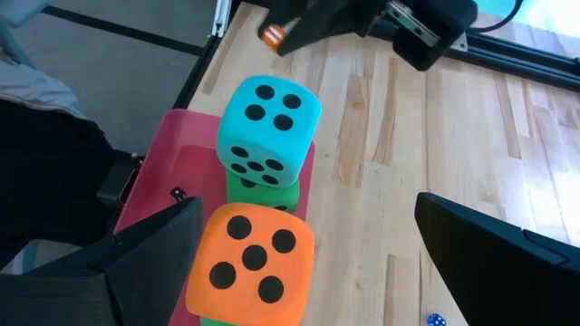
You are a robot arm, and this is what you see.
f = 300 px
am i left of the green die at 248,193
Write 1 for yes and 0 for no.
0
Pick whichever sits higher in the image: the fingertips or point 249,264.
In the image, the fingertips appear higher than point 249,264.
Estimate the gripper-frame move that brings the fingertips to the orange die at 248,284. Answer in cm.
The fingertips will meet the orange die at 248,284 after a gripper-frame move of 3.6 centimetres left, 8.5 centimetres down and 5.4 centimetres forward.
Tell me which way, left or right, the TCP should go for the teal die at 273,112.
Measured against the claw, the teal die at 273,112 lies left.
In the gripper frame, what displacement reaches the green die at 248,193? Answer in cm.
The TCP reaches the green die at 248,193 after a tool-frame translation of 5.2 centimetres left, 8.2 centimetres down and 17.9 centimetres forward.
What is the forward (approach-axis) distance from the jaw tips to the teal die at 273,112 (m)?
The approach-axis offset between the TCP and the teal die at 273,112 is 0.158 metres.
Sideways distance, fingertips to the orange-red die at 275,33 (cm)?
The TCP must translate sideways to align with the orange-red die at 275,33, by 2.0 centimetres left.
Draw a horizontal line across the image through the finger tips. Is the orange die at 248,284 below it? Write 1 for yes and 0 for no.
1.
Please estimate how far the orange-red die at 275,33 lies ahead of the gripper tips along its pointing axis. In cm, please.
To be level with the orange-red die at 275,33, the gripper must still advance 12.3 centimetres.
